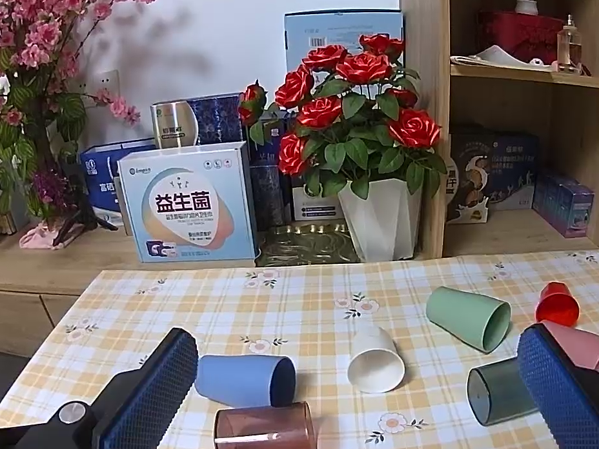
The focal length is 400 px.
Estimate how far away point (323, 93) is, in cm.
57.8
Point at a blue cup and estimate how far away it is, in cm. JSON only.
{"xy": [245, 381], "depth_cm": 37.9}
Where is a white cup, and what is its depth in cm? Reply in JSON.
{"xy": [374, 369], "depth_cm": 43.5}
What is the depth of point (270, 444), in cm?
31.3
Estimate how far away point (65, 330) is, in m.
0.513
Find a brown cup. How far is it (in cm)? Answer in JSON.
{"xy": [263, 439], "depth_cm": 31.4}
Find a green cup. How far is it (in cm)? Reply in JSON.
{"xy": [474, 317], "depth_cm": 47.7}
